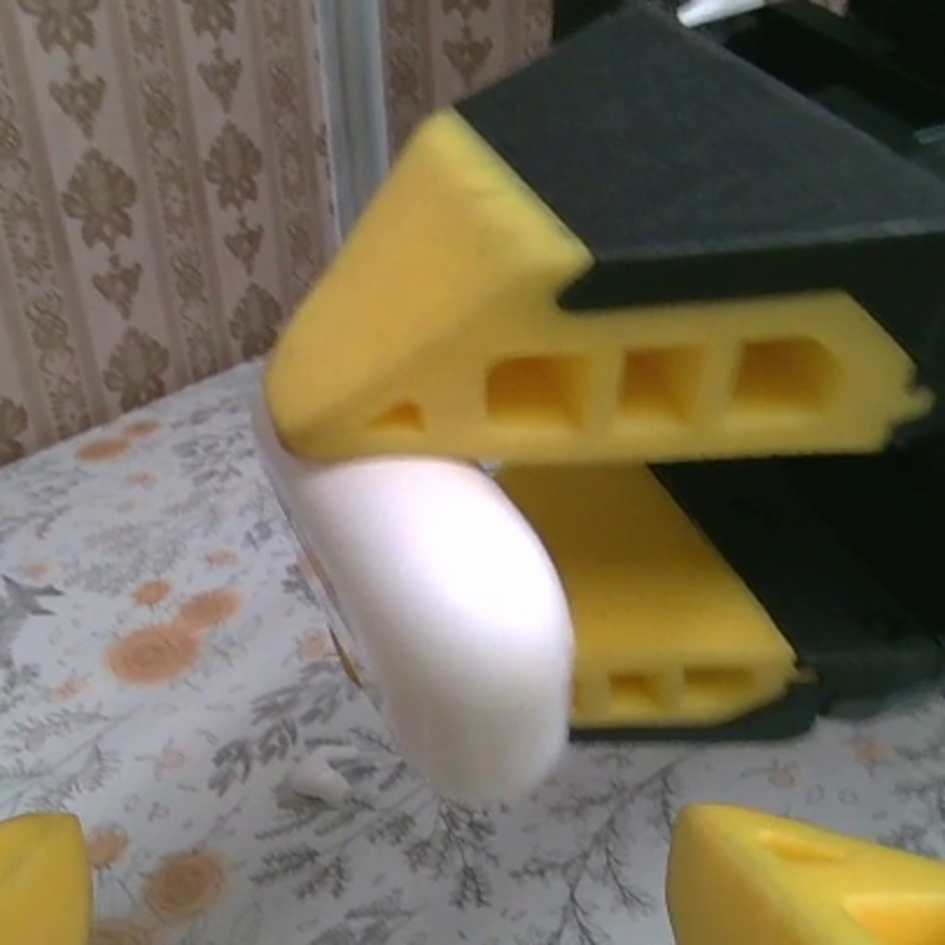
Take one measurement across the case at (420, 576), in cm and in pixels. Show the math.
Real size ≈ 2.3 cm
Opposite edges: (334, 620), (528, 523)
Size in the image = √((528 − 334)² + (620 − 523)²) = 217 px
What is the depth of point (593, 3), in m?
0.16
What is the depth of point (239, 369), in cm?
79.7
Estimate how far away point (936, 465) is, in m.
0.12
